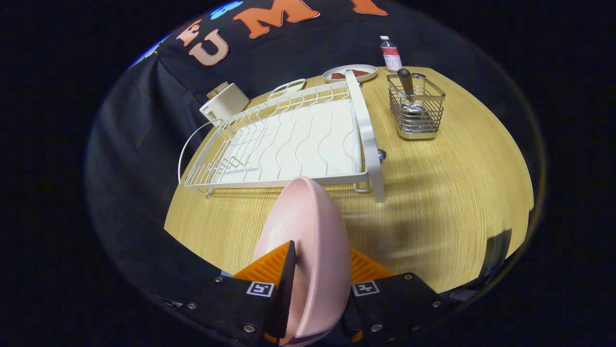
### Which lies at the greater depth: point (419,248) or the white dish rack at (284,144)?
the white dish rack at (284,144)

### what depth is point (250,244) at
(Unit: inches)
approx. 8.5 in

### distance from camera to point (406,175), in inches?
approx. 7.3 in

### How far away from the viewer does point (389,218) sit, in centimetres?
approx. 16.9 cm

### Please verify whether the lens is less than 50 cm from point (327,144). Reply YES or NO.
YES

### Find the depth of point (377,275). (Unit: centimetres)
approx. 7.7 cm

